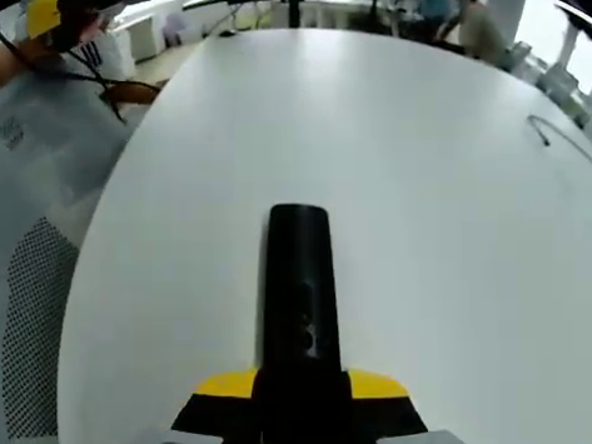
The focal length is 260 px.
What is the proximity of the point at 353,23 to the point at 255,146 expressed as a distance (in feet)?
7.512

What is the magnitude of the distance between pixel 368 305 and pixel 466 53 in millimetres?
2104

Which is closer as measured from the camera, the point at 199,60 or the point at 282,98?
the point at 282,98

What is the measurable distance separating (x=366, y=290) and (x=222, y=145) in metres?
0.172

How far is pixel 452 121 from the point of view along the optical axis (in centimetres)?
27.4

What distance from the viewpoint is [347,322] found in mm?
134

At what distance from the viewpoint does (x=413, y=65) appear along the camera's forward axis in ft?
1.325

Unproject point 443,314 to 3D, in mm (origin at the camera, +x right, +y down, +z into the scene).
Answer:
(89, 54, 135)

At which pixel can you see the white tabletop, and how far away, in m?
[434,184], 0.201 m

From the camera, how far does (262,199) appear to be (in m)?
0.186

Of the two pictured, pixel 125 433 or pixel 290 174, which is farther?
pixel 290 174

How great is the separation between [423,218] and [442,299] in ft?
0.207

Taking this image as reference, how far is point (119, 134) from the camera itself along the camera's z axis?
22.8 centimetres

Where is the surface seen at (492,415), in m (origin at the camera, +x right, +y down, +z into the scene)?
(0.118, 0.112, 0.092)

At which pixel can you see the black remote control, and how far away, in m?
(299, 302), 0.116 m

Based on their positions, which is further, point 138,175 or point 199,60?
point 199,60

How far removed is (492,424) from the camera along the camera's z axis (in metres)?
0.088

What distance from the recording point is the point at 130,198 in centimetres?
18.8

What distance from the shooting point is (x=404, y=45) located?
51.4 cm
